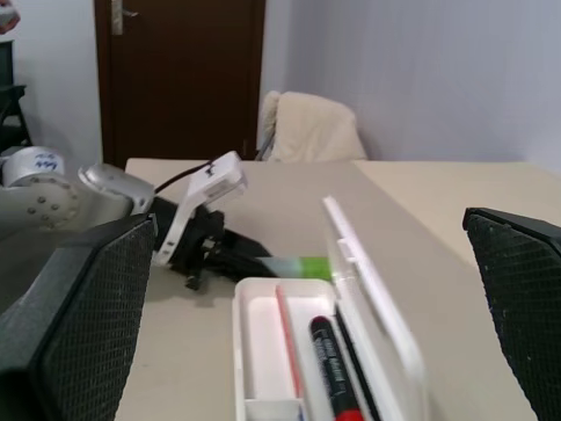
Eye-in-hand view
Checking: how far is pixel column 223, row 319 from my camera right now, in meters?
About 0.366 m
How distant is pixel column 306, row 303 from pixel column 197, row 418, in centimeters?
About 13.6 cm
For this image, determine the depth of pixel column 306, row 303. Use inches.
About 15.0 in
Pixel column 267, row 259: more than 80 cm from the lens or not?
No
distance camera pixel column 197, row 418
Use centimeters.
About 27.7 cm
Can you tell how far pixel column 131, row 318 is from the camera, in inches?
About 3.3 in
